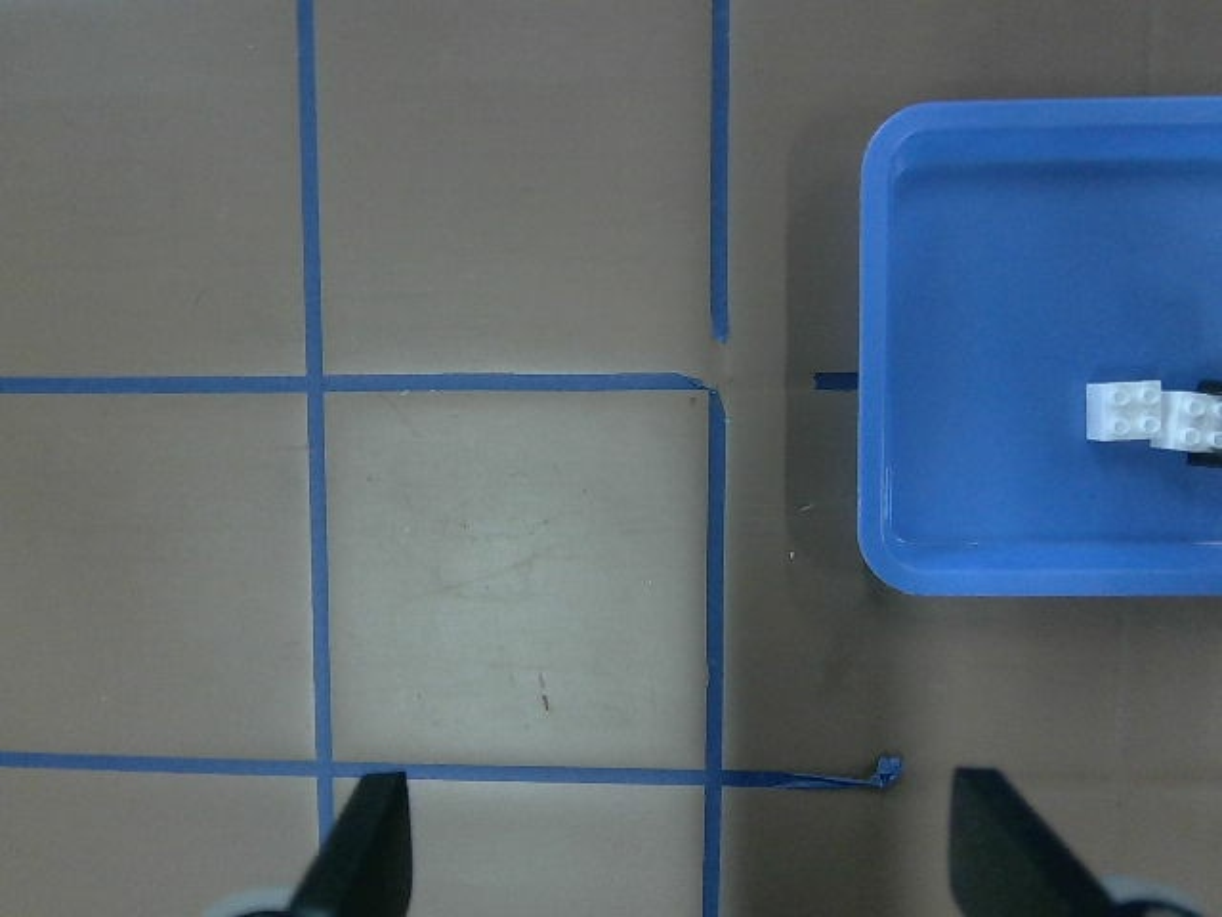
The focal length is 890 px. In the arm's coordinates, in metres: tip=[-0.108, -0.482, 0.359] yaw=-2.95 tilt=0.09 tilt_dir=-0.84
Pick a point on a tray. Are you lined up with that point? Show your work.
Tray: at (881, 381)
Where the gripper would land: (671, 534)
Offset right in the picture: about 0.117 m
Offset up in the picture: about 0.087 m
Picture right, in the arm's axes = (cos(yaw), sin(yaw)) = (cos(-2.95), sin(-2.95)) = (-0.982, -0.190)
Picture up, in the arm's axes = (-sin(yaw), cos(yaw)) = (0.190, -0.982)
Move = offset right * picture right + offset up * picture up = 0.117 * (-0.982, -0.190) + 0.087 * (0.190, -0.982) = (-0.098, -0.108) m
Target = tip + move = (-0.108, -0.482) + (-0.098, -0.108) = (-0.206, -0.590) m
Distance to move = sqrt((-0.098)^2 + (-0.108)^2) = 0.146 m
Lined up (within 0.02 m)? 0.146 >= 0.02, so no
